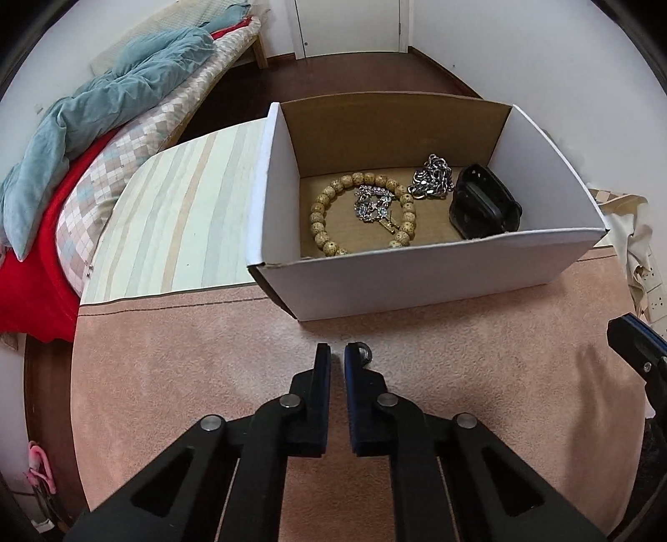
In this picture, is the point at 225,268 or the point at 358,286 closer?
the point at 358,286

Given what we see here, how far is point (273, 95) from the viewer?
1.16 m

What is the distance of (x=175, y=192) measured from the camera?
0.21 meters

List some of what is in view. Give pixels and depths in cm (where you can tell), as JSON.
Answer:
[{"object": "teal blanket", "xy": [104, 109]}, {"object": "silver chain", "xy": [434, 179]}, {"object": "wooden bead bracelet", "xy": [331, 247]}, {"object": "black band", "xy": [484, 204]}, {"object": "small dark ring", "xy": [366, 355]}, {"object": "white cardboard box", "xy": [417, 271], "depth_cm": 9.6}]

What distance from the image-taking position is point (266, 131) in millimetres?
115

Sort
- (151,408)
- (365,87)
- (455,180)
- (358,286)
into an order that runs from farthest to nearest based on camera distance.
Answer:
(365,87)
(455,180)
(151,408)
(358,286)

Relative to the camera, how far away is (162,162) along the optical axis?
0.788 feet

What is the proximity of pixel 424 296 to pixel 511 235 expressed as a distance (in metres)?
0.06

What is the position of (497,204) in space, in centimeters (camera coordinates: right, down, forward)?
(12.4, -6.0, 16.2)

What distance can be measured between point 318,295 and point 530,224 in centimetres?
16.8

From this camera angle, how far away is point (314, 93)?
1115 mm

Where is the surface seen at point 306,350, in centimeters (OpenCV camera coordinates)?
(-1.7, 3.8, 14.0)

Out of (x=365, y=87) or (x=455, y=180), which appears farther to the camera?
(x=365, y=87)

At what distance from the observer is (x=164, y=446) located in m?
0.12

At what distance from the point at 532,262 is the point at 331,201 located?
0.14 metres

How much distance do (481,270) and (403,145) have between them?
0.12 meters

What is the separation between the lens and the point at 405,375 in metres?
0.13

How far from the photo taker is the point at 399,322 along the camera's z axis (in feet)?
0.47
